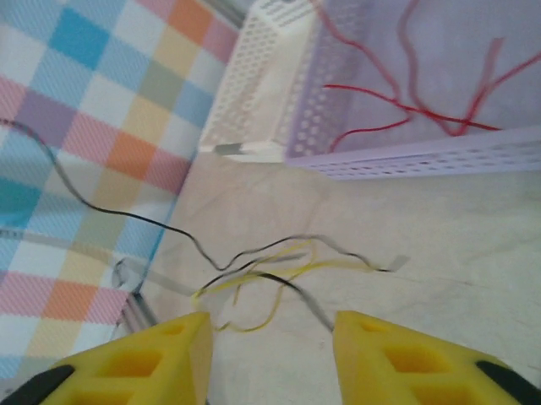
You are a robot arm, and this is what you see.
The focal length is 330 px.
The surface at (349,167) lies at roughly 34 cm from the camera.
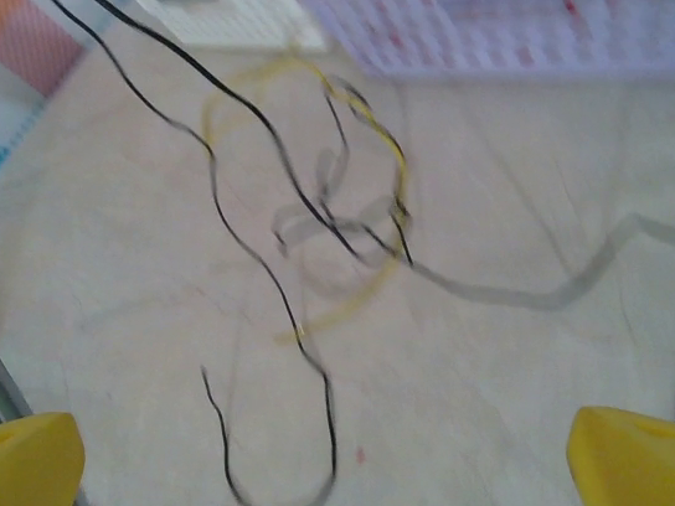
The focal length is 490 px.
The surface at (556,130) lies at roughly 27 cm from the camera.
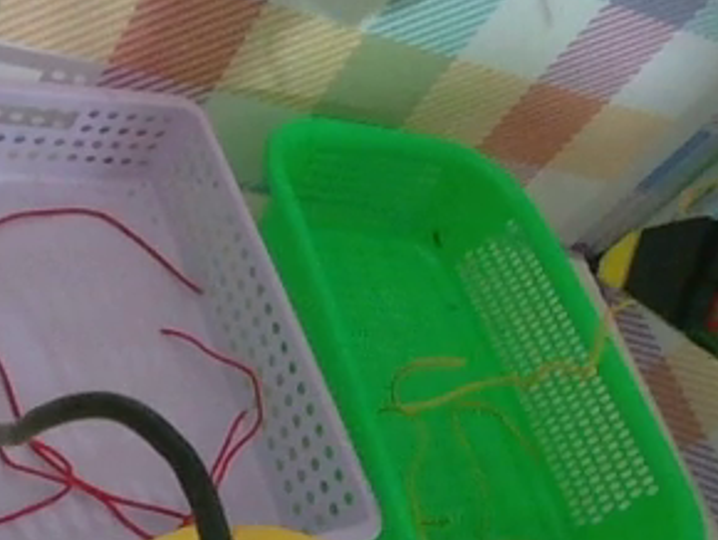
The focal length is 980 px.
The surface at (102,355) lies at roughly 62 cm from the camera.
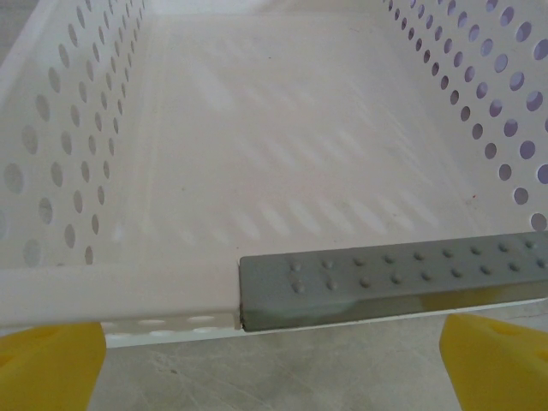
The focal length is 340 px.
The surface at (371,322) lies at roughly 14 cm from the camera.
